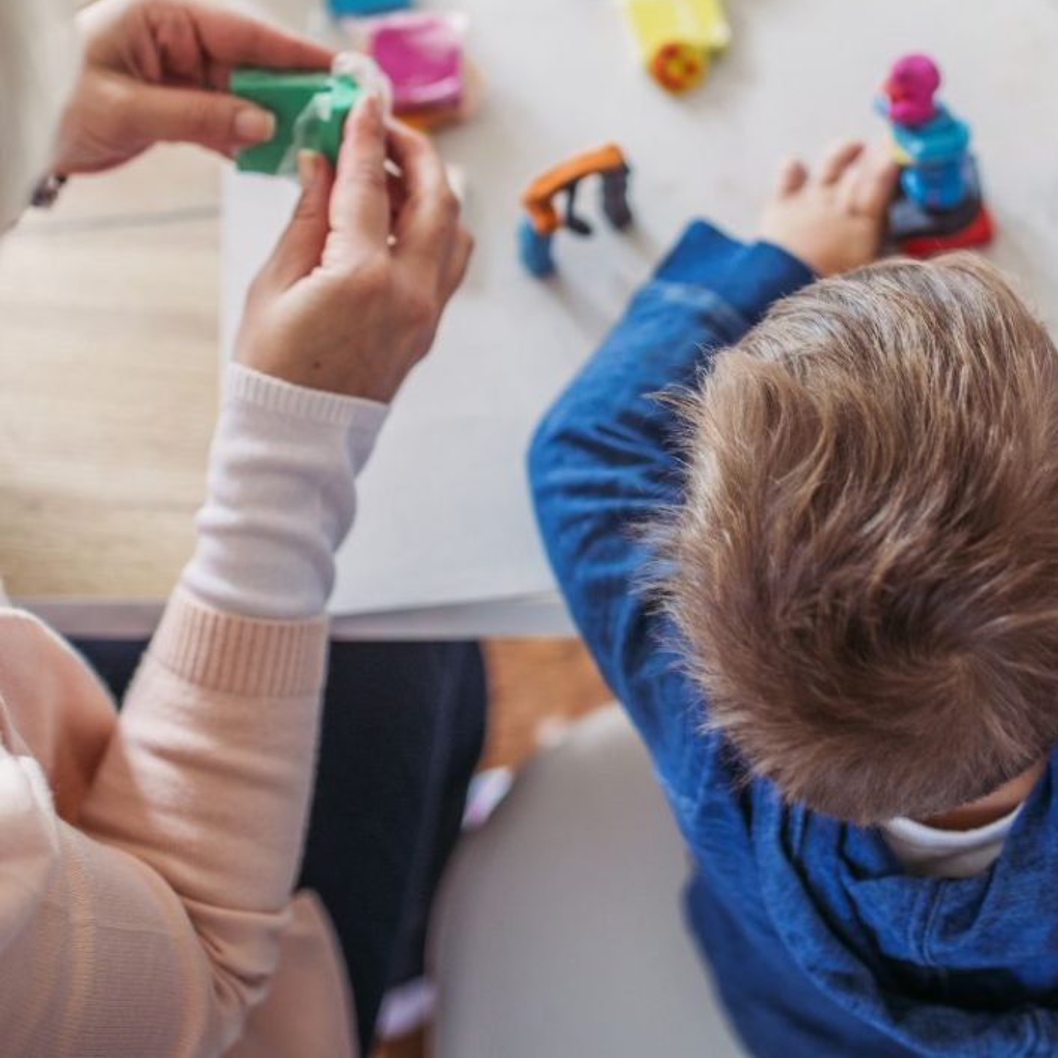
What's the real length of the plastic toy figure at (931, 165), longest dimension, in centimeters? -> 9.3
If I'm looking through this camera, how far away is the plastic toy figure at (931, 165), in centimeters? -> 117.2
